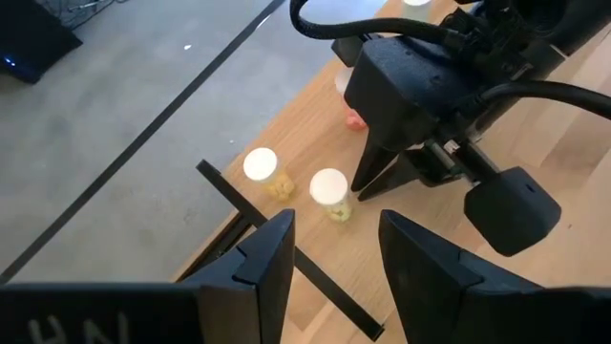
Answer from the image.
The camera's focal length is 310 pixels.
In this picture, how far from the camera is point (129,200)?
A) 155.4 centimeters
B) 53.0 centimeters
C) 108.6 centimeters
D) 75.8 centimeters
A
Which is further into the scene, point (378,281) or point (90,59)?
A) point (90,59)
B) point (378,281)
A
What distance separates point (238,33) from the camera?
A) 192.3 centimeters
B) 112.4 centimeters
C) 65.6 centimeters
A
